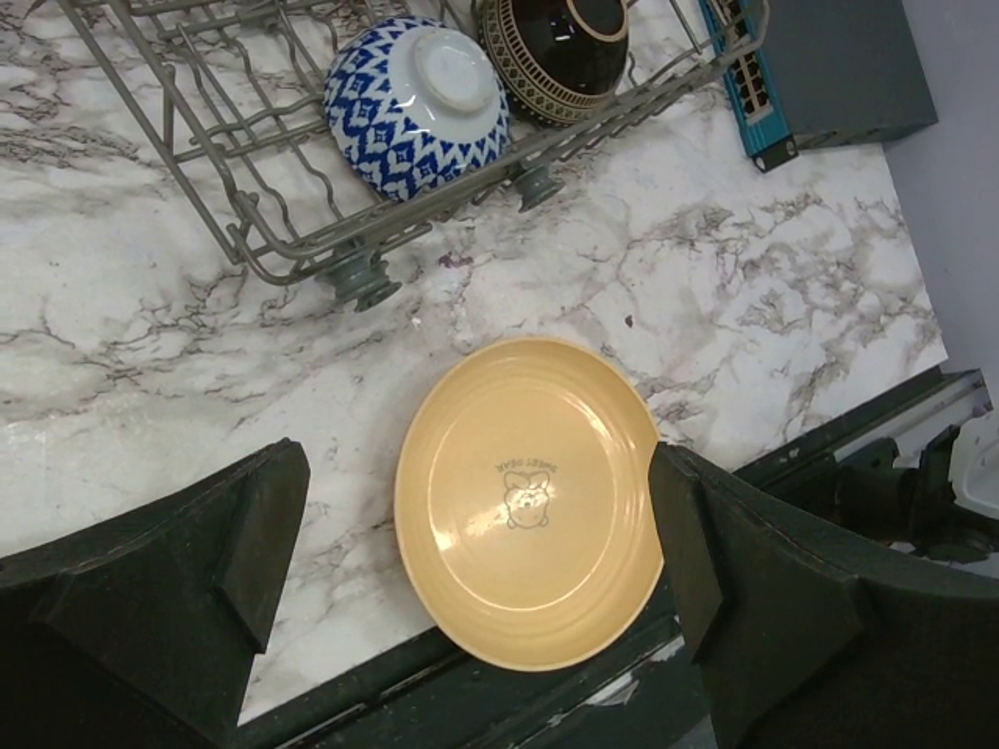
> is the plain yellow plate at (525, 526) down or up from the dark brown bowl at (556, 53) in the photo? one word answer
down
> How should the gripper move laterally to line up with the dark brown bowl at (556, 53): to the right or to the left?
right
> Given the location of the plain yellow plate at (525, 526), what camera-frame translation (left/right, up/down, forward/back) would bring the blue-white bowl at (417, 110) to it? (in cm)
right: 6.0 cm, down: 24.0 cm, forward: 5.8 cm
